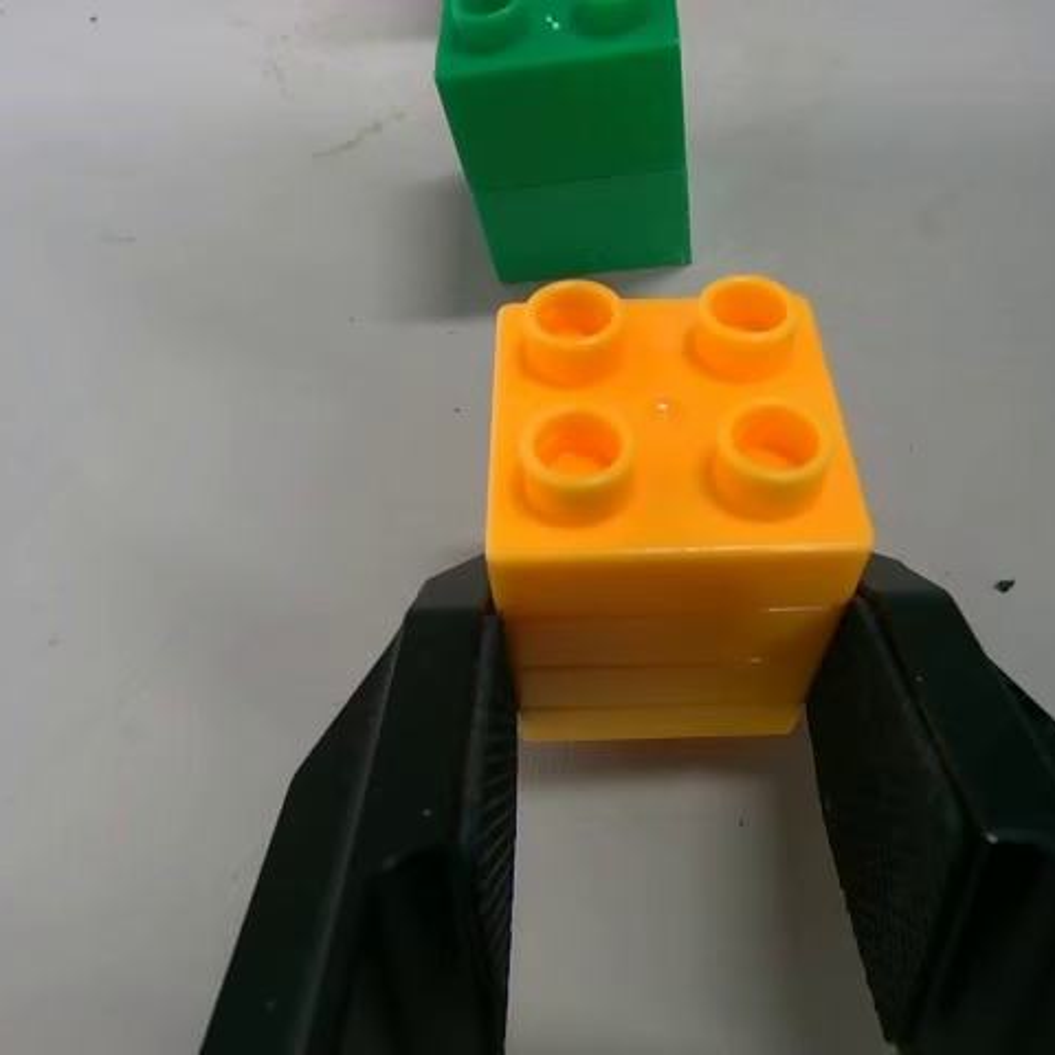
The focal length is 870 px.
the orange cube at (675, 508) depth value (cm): 7.6
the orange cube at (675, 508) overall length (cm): 4.7
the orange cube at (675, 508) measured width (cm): 3.3
